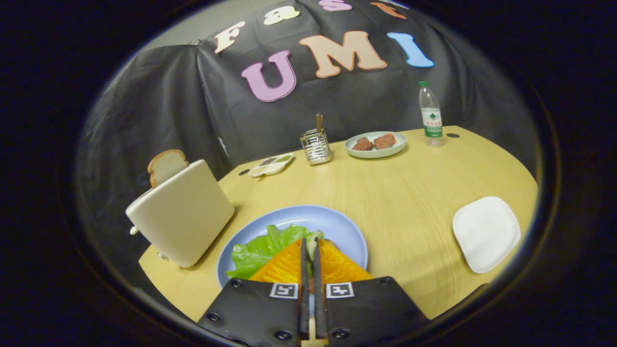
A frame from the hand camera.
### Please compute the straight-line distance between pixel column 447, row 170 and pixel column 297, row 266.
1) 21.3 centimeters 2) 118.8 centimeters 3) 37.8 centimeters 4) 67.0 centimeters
3)

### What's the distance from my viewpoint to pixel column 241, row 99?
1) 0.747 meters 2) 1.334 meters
1)

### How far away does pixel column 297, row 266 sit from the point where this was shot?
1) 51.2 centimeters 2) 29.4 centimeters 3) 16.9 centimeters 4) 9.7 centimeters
4)

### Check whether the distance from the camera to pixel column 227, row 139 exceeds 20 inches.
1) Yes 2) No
1)

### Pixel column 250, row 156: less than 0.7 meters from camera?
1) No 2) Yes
1)

